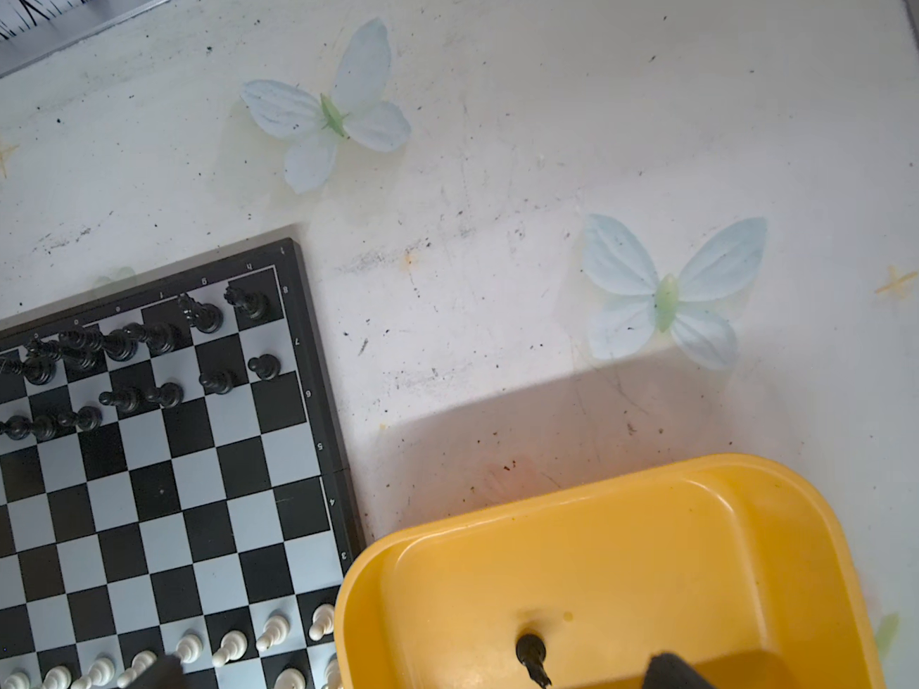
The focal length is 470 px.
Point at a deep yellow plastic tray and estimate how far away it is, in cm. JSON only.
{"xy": [693, 557], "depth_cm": 27.9}
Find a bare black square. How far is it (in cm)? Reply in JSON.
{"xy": [267, 575], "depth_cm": 30.1}
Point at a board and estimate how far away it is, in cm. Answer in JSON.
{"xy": [172, 522], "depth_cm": 31.0}
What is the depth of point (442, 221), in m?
0.305
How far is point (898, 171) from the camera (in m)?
0.272
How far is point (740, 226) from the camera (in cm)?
28.2
